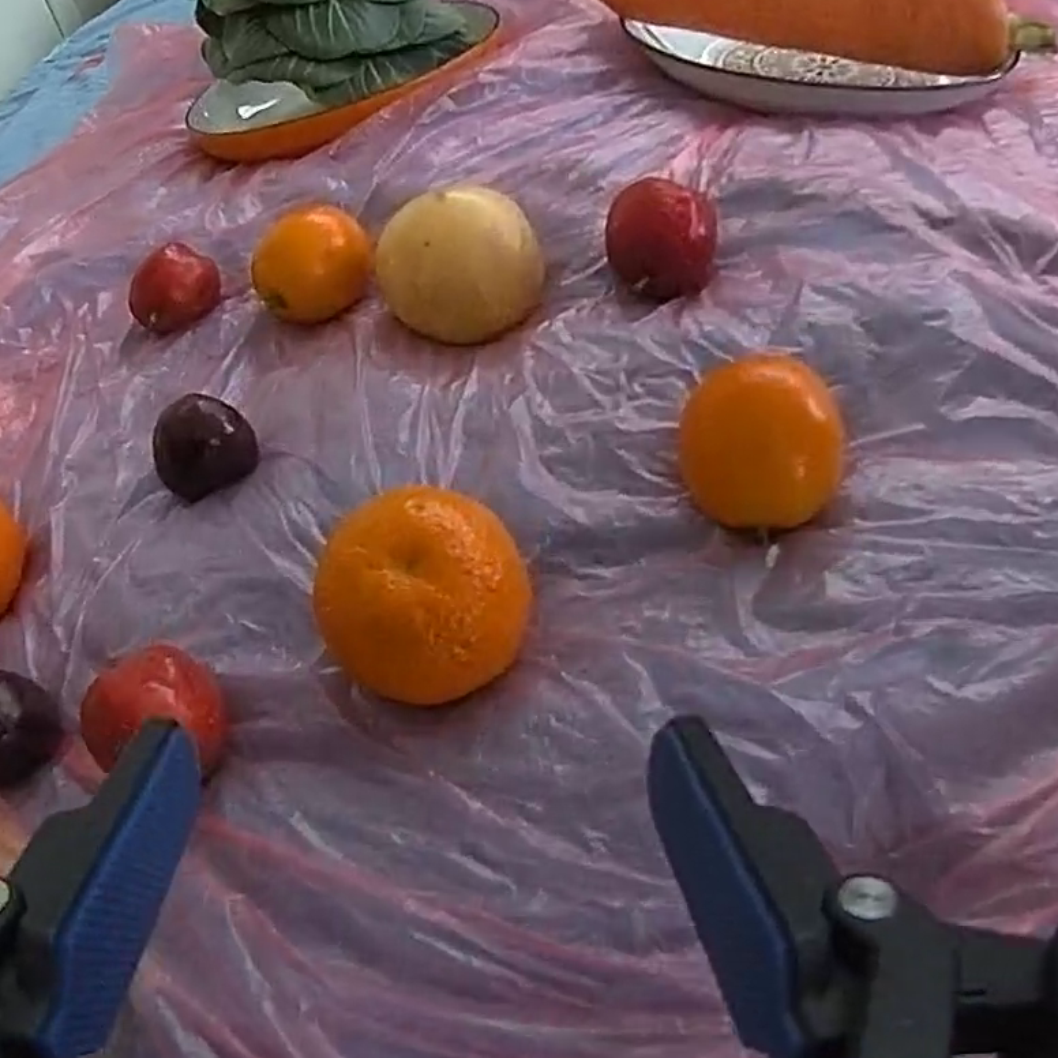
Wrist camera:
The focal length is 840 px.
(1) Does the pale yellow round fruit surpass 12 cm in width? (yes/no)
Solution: No.
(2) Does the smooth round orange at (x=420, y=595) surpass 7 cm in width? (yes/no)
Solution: No.
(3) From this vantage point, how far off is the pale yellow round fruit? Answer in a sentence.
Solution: That's 23.4 cm.
